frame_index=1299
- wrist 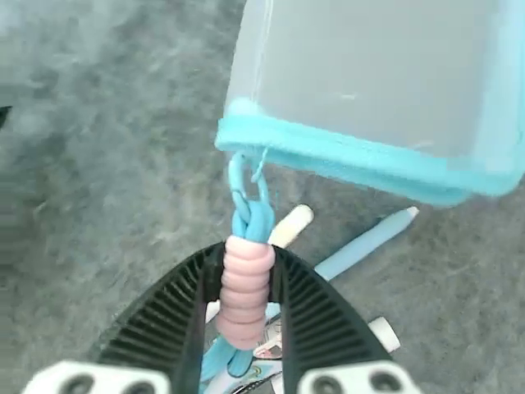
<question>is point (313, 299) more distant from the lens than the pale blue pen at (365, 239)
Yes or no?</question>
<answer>no</answer>
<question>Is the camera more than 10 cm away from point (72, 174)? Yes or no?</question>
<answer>yes</answer>
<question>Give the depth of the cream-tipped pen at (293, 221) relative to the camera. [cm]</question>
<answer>21.7 cm</answer>
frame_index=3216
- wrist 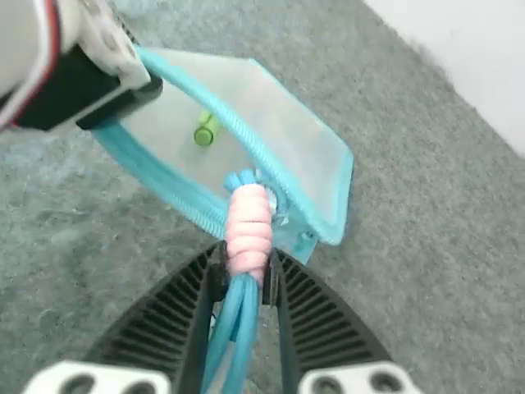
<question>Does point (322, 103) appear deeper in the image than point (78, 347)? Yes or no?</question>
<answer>yes</answer>
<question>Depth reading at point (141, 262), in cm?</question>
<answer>26.0 cm</answer>
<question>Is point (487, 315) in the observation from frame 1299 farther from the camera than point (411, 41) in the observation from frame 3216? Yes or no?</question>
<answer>no</answer>
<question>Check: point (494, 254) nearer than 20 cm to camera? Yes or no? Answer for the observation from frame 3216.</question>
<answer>no</answer>
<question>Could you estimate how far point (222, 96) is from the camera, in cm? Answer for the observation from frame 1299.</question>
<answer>20.8 cm</answer>
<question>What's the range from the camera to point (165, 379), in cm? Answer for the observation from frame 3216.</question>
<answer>7.4 cm</answer>
